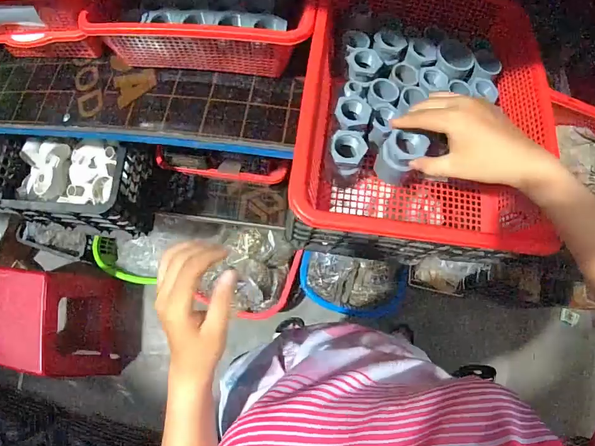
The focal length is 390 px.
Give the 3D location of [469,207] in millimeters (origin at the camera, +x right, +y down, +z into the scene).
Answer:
(208, -19, 438)

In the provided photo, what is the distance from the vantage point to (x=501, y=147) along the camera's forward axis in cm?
27.2

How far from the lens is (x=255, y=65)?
451mm

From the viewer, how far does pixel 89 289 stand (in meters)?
1.083

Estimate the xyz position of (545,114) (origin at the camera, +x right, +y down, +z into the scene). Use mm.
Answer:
(274, -124, 356)

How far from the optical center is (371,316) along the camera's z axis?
121.8 cm

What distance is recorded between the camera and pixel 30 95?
0.455 metres

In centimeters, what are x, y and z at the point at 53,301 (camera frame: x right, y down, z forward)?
(-65.7, 20.6, 87.1)

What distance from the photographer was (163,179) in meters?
0.828

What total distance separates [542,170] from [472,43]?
0.236m

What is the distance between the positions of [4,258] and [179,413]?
123.9 centimetres

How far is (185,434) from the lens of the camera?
1.012 feet

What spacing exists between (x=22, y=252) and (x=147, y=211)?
0.819 m

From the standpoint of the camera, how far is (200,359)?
0.289 metres

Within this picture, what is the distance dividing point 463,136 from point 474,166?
0.026 metres

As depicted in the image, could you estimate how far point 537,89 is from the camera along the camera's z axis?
37.0 centimetres
